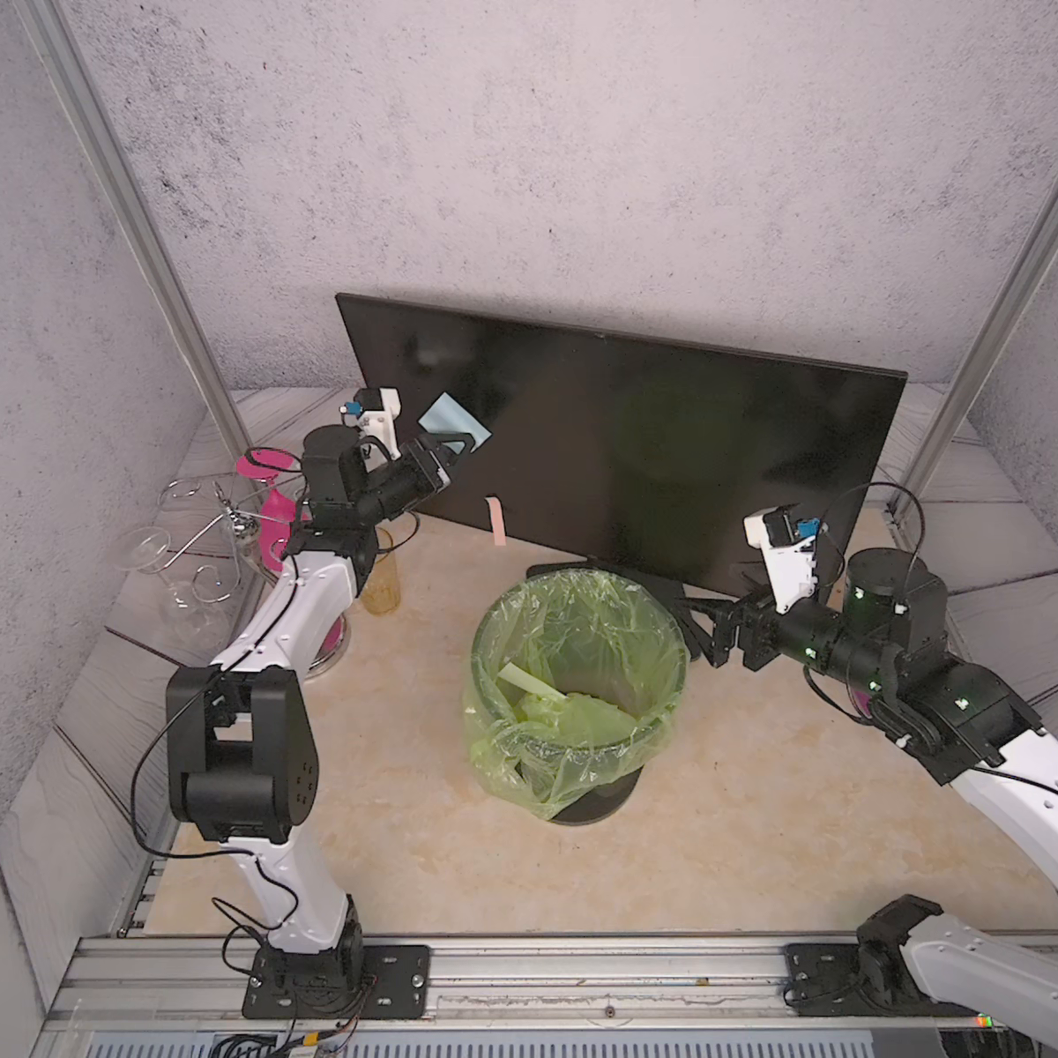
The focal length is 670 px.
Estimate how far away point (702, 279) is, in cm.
94.0
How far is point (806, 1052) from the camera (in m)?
0.707
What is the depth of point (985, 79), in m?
0.768
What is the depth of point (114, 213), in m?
0.838
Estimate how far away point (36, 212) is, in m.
0.708
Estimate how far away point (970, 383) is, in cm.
103.4
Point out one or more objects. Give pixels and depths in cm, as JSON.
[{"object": "small pink strip note", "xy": [498, 525], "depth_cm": 93.1}, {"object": "aluminium base rail", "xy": [414, 983], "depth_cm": 74.2}]
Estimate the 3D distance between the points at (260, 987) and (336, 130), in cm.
99.8
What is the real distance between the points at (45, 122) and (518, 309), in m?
0.574
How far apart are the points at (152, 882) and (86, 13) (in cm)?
100.2
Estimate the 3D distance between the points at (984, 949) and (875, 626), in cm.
32.0
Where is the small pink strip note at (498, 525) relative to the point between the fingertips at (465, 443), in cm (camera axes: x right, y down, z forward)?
3.7, 10.2, 8.1
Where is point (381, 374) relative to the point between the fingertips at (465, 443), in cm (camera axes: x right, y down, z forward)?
-10.6, -8.6, -0.5
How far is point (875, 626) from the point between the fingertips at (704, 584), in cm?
20.0
